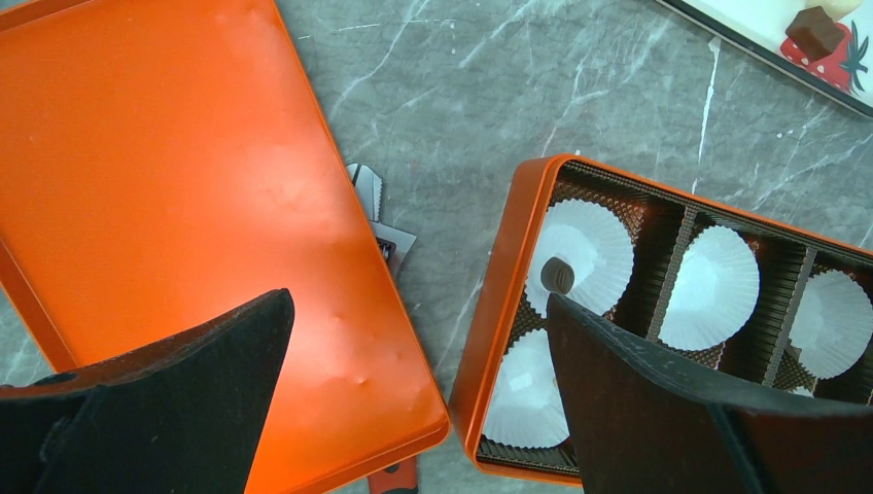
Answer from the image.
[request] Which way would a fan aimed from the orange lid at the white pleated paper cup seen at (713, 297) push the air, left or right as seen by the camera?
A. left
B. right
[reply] B.
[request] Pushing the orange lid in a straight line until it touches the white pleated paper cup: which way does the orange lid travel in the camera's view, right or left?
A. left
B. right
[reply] B.
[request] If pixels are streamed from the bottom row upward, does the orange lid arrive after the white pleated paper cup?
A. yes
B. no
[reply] A.
